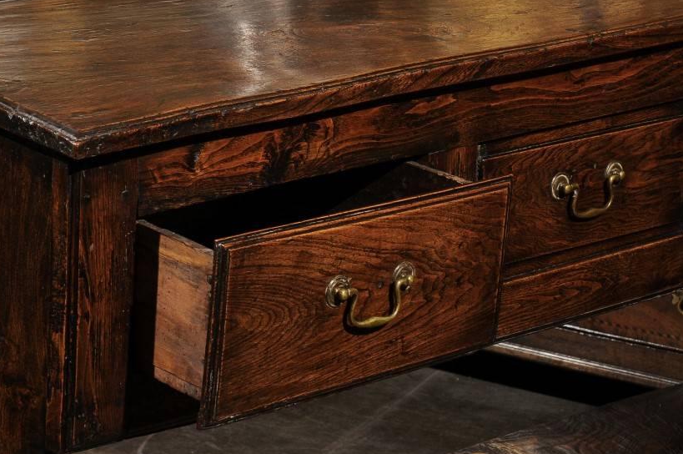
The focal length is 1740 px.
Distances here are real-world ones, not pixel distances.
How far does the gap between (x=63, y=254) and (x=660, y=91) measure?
34.4 inches

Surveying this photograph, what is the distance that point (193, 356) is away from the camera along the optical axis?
1.68 m

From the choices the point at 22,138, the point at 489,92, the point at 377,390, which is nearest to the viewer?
the point at 22,138

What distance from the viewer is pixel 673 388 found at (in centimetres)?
296

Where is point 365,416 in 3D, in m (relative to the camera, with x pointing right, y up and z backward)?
(0.05, -0.38, -3.47)

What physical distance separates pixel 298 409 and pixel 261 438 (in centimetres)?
19

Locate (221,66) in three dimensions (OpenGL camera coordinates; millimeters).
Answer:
(-124, 167, -1816)

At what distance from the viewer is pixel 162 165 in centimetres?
168

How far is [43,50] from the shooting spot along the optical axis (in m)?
1.84

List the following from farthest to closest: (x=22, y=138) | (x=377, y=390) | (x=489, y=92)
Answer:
(x=377, y=390), (x=489, y=92), (x=22, y=138)

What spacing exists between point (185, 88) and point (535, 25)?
1.69 feet

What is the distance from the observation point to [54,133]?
62.6 inches

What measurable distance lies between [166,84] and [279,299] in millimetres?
248

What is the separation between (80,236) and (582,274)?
0.74 metres

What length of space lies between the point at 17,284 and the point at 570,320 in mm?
752

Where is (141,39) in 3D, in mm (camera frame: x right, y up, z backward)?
(-218, 204, -1912)

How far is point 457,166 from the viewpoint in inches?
77.9

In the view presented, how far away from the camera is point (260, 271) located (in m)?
1.65

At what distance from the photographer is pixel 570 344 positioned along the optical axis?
3365mm

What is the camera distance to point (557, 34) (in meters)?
2.02

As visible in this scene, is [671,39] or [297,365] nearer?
[297,365]

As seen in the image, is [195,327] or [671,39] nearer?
[195,327]

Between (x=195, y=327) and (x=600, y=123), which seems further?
(x=600, y=123)
